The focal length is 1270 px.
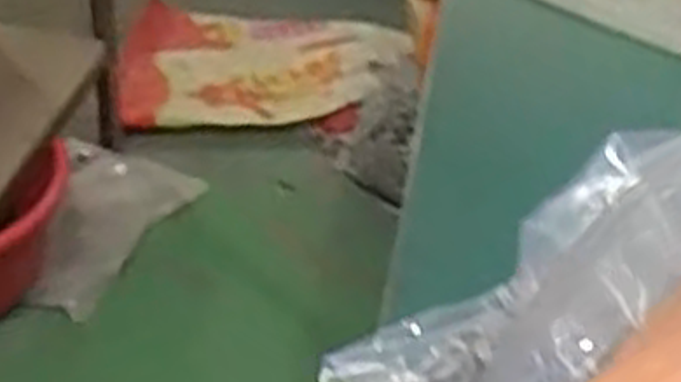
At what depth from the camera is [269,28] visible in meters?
2.128

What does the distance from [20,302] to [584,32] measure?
38.08 inches

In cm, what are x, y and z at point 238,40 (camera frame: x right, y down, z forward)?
(-17.3, -25.4, 213.7)

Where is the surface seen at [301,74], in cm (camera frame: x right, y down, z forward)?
(-6.3, -18.6, 201.7)

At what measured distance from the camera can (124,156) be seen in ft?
6.088

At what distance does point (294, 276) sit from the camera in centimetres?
177.2

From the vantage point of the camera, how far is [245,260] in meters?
1.797

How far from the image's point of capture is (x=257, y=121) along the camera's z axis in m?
1.934

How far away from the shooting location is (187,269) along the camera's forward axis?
1772 mm

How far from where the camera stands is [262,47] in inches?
82.15

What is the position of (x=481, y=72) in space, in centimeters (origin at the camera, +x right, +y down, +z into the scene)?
(9.8, -8.3, 88.5)

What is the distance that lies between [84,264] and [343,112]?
1.625 ft

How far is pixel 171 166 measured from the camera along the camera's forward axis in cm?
190.4

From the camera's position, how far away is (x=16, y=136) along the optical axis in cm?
156.4
